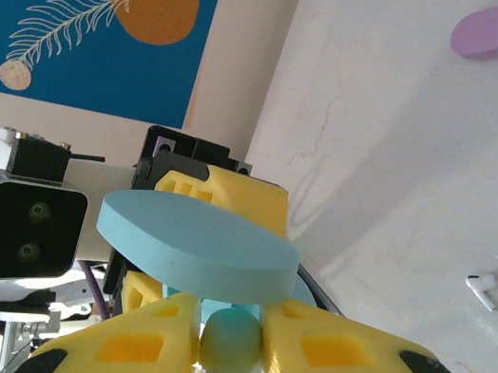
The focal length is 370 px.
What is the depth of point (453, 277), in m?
0.350
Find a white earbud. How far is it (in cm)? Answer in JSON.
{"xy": [482, 290], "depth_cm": 32.5}
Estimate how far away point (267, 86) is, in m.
0.779
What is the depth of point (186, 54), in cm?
69.7
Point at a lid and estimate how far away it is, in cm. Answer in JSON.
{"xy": [195, 245], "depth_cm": 7.6}
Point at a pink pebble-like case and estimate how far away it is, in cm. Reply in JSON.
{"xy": [490, 31], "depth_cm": 32.9}
